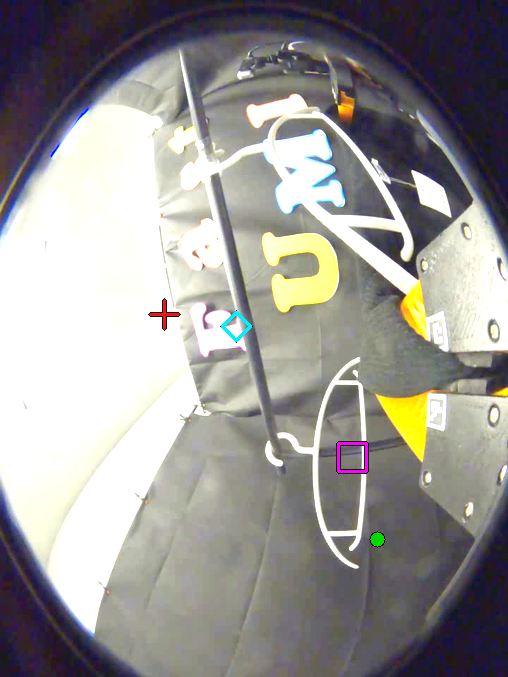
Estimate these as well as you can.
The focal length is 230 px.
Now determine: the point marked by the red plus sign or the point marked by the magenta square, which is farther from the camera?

The point marked by the red plus sign

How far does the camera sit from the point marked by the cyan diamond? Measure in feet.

4 ft

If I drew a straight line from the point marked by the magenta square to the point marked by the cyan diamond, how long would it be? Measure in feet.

3 ft

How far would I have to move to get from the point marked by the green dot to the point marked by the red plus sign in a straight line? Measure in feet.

10 ft

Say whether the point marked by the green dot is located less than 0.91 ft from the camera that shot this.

No

